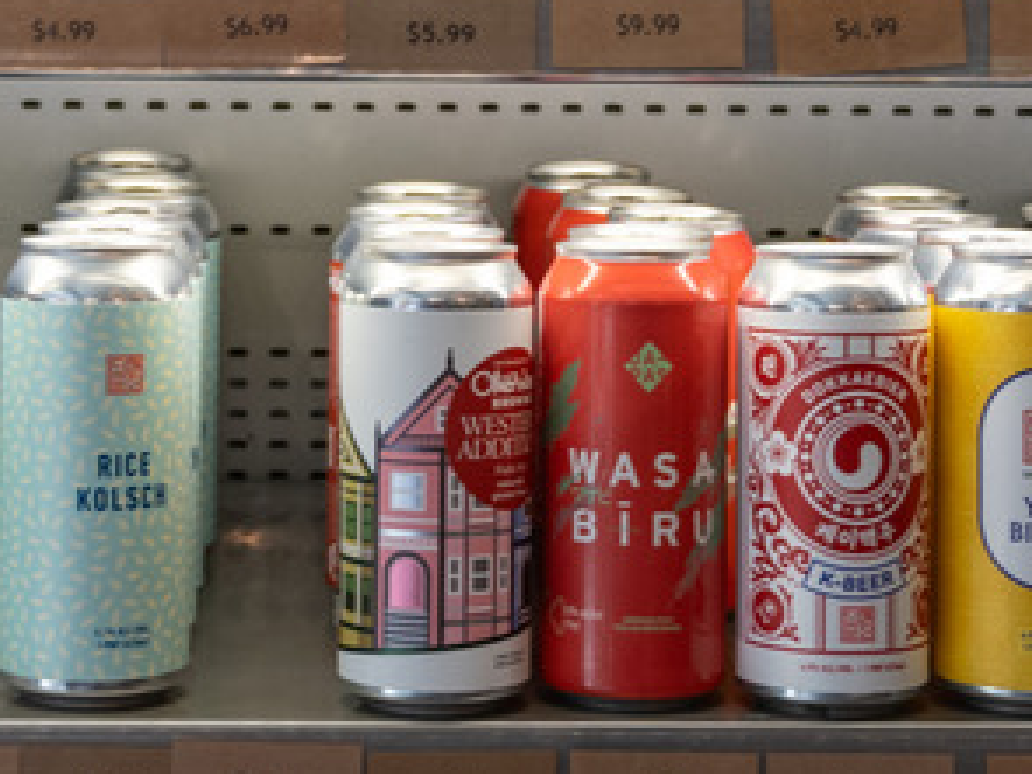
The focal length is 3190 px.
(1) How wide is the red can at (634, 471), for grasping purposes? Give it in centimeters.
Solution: 5.9 cm wide.
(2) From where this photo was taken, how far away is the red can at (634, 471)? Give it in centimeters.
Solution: I'd estimate 105.2 cm.
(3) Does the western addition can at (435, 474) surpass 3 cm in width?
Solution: Yes
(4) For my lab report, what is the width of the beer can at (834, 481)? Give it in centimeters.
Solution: Just about 6.1 cm.
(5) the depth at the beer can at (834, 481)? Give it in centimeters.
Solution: I'd estimate 104.3 cm.
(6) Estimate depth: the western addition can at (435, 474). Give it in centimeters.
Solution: It's roughly 104.2 cm from the lens.
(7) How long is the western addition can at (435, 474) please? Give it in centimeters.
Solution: About 15.6 cm, I think.
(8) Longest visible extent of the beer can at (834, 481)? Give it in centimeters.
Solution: Roughly 15.4 cm at its longest.
